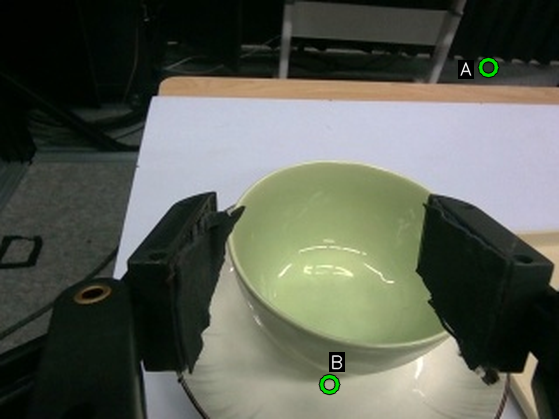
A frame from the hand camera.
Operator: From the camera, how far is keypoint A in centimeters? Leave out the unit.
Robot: 226.3
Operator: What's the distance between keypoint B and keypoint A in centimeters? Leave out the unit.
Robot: 259.7
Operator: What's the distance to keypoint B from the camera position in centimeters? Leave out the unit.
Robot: 19.2
